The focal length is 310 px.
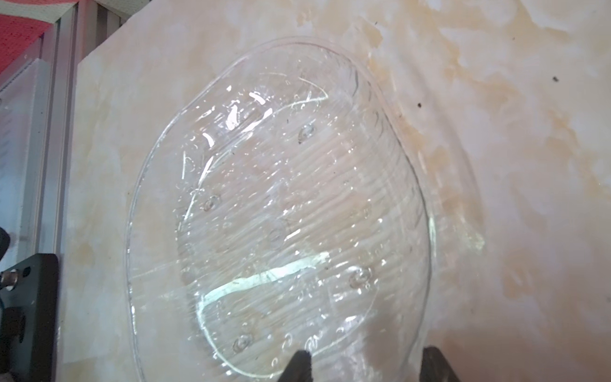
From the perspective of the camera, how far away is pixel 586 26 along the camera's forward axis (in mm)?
88

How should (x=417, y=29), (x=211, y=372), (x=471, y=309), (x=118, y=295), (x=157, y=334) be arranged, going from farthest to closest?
(x=118, y=295) → (x=157, y=334) → (x=211, y=372) → (x=417, y=29) → (x=471, y=309)

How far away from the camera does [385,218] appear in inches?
4.65

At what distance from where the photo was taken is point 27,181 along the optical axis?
0.310 meters

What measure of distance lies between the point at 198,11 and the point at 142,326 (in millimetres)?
181

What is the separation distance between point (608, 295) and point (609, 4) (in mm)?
88

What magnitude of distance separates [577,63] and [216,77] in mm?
178

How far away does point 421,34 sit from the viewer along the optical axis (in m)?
0.124

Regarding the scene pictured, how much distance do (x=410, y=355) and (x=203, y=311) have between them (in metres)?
0.103

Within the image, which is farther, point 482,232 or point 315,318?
point 315,318

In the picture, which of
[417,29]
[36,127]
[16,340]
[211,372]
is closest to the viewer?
[417,29]

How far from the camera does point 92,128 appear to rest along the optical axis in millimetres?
266

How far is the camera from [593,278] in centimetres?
7.7

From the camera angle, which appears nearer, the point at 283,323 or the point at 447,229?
the point at 447,229

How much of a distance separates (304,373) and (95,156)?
231 millimetres

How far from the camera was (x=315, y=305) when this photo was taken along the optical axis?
0.424 feet

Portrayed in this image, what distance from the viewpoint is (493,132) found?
0.329ft

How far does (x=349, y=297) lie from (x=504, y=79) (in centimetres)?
9.6

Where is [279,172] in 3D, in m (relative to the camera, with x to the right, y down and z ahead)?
(-0.011, -0.008, 0.154)

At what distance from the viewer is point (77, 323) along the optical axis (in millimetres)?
224

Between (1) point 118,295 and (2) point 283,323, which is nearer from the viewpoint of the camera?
(2) point 283,323

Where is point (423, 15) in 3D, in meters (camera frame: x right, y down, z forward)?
(0.050, -0.070, 0.124)

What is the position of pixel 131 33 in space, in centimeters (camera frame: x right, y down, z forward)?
(-12.6, -11.0, 26.3)
